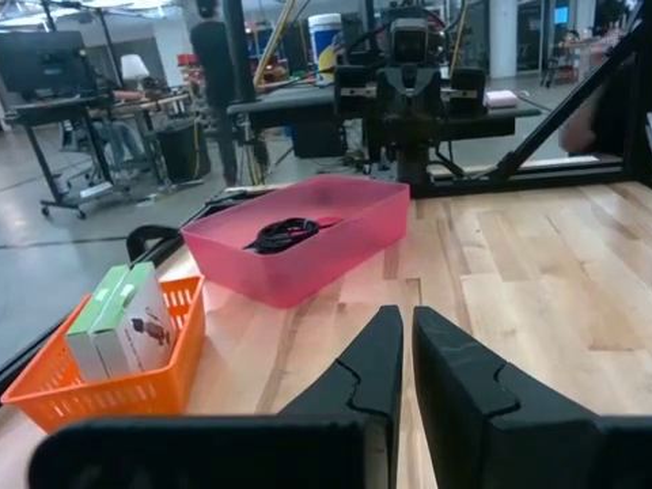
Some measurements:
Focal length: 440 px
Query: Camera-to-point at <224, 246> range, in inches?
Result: 18.7
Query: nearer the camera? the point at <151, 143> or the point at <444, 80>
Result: point at <444, 80>
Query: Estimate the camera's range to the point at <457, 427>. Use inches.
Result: 2.6
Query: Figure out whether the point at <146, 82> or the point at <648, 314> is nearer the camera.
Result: point at <648, 314>
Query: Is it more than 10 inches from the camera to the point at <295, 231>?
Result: Yes.
